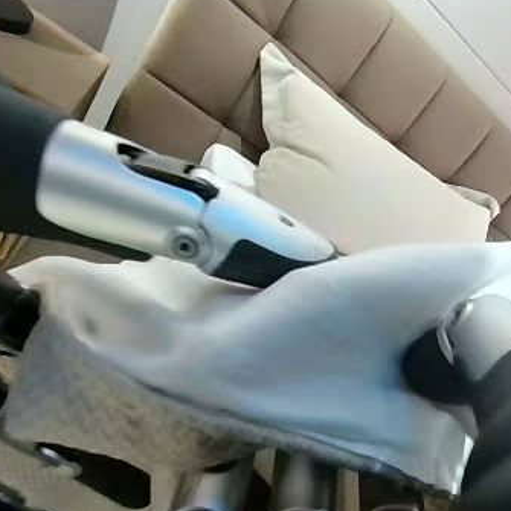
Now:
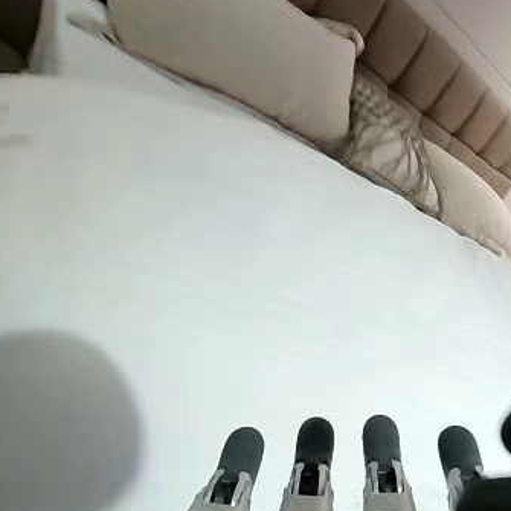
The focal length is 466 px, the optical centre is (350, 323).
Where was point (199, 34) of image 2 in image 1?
[335, 204]
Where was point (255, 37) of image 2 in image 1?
[392, 208]
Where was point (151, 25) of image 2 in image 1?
[290, 194]
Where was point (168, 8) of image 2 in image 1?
[310, 179]
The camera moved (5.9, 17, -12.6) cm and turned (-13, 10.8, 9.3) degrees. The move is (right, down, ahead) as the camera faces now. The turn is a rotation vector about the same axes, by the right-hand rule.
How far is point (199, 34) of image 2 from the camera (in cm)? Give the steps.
In image 1: (335, 204)
Lens distortion: small
With the camera's turn undone = (335, 204) rotated by (13, -10.8, -9.3) degrees = (209, 89)
Disparity in y = 89 - 34 = 55 px
Pixels from centre = 89 - 323 = -234 px
Depth = (focal length × move down - pixels from centre × move ahead) / disparity = (466 × 17 - (-234) × (-12.6)) / 55 = (7922 - 2948.4) / 55 = 4973.6 / 55 = 90.4 cm
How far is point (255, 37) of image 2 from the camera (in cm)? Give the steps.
In image 1: (392, 208)
Lens distortion: small
With the camera's turn undone = (392, 208) rotated by (13, -10.8, -9.3) degrees = (274, 88)
Disparity in y = 88 - 37 = 51 px
Pixels from centre = 88 - 323 = -235 px
Depth = (focal length × move down - pixels from centre × move ahead) / disparity = (466 × 17 - (-235) × (-12.6)) / 51 = (7922 - 2961) / 51 = 4961 / 51 = 97.3 cm
